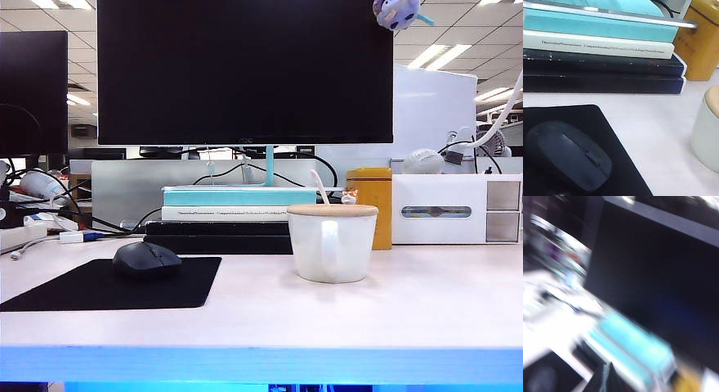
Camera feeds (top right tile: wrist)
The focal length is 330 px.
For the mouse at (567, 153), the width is 5.5 centimetres.
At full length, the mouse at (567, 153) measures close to 9.4 centimetres.
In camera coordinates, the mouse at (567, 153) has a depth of 32.8 centimetres.
